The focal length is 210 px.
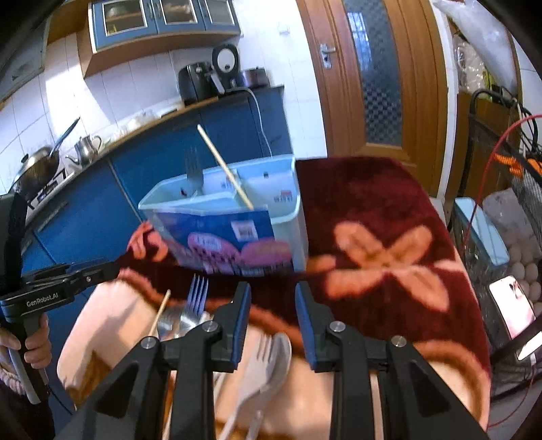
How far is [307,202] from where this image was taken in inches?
13.03

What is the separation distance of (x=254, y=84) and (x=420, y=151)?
116.9 centimetres

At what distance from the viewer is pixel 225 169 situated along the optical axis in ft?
0.706

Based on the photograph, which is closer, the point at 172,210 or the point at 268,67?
the point at 172,210

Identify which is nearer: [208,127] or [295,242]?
[295,242]

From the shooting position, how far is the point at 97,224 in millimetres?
541

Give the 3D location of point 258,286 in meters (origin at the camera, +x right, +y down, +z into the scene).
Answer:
(-0.015, 0.057, 0.226)

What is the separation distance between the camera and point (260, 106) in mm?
1120

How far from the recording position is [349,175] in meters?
0.368

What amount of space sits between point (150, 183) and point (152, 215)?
2.007 ft

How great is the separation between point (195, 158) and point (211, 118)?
2.678ft

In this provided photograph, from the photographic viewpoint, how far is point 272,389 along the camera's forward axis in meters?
0.135

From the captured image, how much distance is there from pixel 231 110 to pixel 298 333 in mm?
1102

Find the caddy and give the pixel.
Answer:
[288,210]

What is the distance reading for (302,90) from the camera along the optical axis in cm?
117.9

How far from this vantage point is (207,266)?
24.8 cm

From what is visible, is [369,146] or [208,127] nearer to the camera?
[208,127]

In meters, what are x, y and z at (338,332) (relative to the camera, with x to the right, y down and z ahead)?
(0.027, 0.039, 0.074)

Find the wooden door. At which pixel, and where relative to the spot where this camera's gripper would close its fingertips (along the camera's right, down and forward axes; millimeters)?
[373, 85], offset (619, -955, 782)
